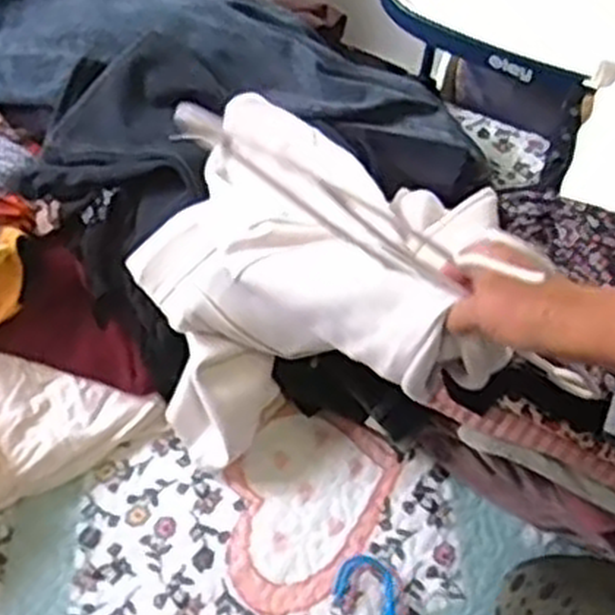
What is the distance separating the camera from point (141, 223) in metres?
1.021

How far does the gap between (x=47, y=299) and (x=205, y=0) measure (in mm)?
504

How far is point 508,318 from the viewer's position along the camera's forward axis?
560mm

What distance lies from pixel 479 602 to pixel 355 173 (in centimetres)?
44.6

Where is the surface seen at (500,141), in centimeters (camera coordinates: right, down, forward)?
(27.9, -24.1, 129.8)

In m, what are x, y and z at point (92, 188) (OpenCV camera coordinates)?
(-0.247, -0.140, 1.070)

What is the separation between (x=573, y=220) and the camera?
874 millimetres

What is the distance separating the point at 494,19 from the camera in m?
1.210

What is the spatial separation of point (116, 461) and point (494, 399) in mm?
427

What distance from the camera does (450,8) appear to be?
4.089ft

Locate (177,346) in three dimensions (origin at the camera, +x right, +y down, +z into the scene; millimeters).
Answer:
(-138, 40, 1003)

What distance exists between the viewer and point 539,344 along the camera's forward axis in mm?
553

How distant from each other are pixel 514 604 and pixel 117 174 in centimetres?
61.9

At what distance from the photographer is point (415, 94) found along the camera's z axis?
1257mm

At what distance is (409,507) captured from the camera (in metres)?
0.964

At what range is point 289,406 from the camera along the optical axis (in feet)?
3.393

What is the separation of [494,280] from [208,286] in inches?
15.93

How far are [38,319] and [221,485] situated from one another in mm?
272
